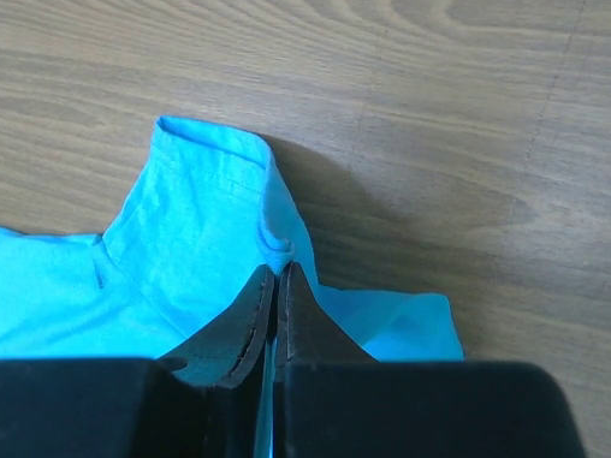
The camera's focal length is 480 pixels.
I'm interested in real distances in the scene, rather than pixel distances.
I'm wondering how far point x=89, y=323 is from point x=260, y=59.
about 17.1cm
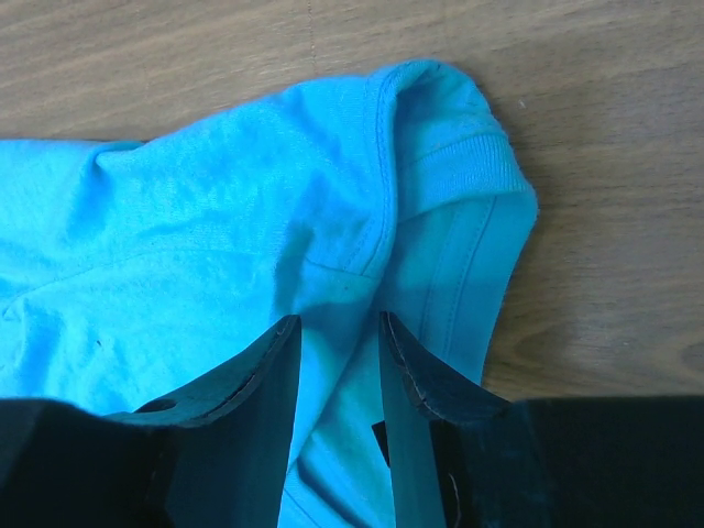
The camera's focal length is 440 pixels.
I'm wondering how far point x=664, y=233 is from point x=543, y=119.
about 4.5cm
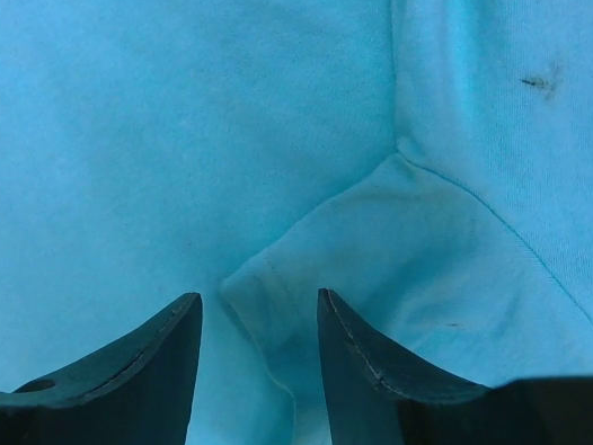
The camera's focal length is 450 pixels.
I'm wondering how far point x=532, y=311 is from point x=79, y=290.
about 16.1cm
